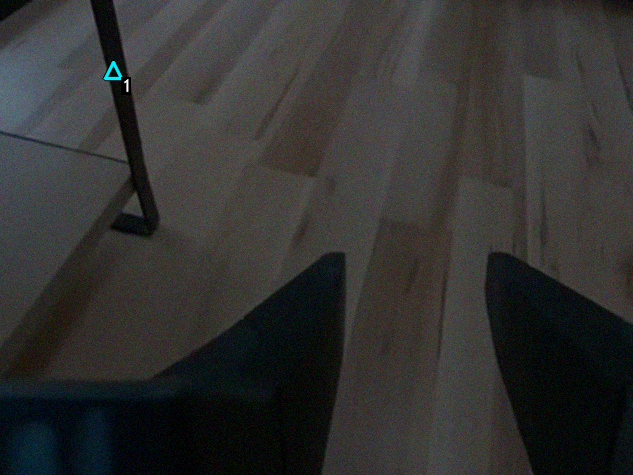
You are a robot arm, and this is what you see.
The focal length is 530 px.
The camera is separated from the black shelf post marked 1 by twenty-one centimetres.
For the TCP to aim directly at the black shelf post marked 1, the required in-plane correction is twelve centimetres to the left and three centimetres up.
